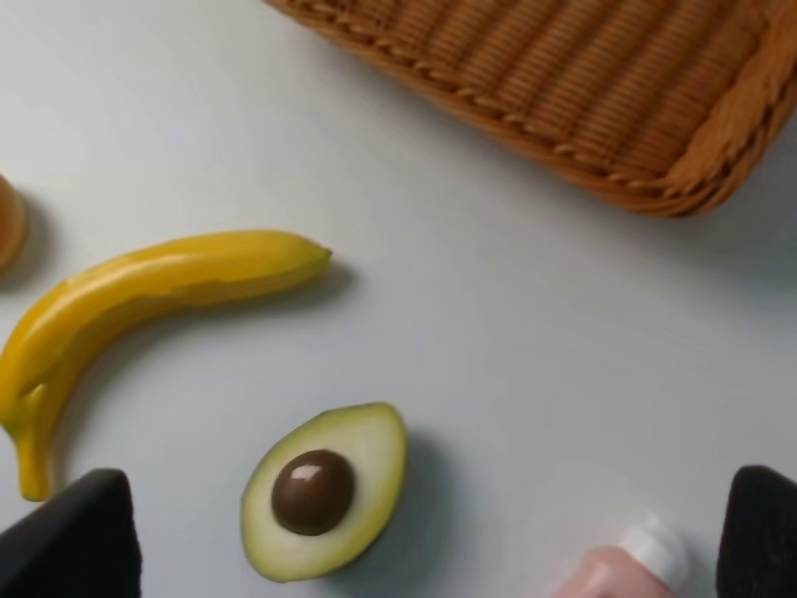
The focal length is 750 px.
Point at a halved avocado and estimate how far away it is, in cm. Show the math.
Location: (326, 492)
Endpoints: (252, 565), (400, 417)
Span in pixels = sqrt((400 - 252)**2 + (565 - 417)**2) = 209 px
True span ~ 8.9 cm
Distance from the camera = focal length * true span / span in pixels = 750 * 8.9 / 209 = 31.9 cm
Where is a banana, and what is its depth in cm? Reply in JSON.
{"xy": [151, 293], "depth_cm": 35.7}
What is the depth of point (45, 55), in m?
0.452
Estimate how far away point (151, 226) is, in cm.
41.2
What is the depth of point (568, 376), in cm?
36.1
